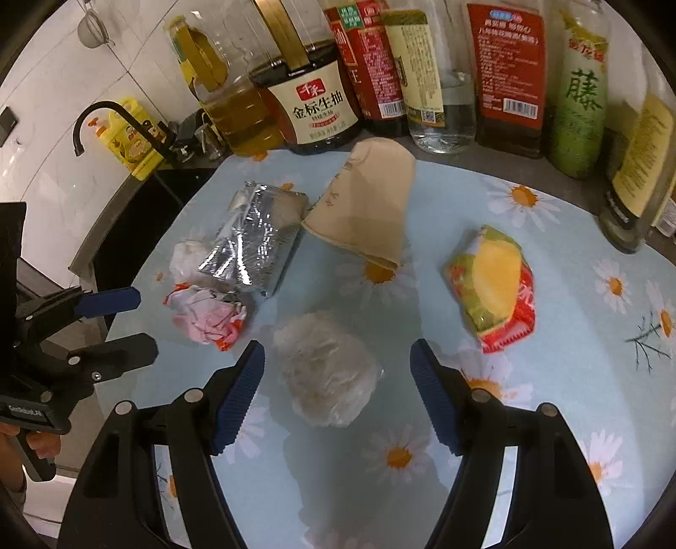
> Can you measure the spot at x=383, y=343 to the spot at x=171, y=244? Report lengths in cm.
28.8
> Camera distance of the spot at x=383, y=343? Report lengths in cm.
14.8
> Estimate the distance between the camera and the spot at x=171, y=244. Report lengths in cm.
28.5
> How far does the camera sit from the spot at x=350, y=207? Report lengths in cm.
14.2
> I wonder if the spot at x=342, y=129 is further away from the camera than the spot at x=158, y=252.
No
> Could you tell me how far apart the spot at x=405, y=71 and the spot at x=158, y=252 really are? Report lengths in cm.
34.6
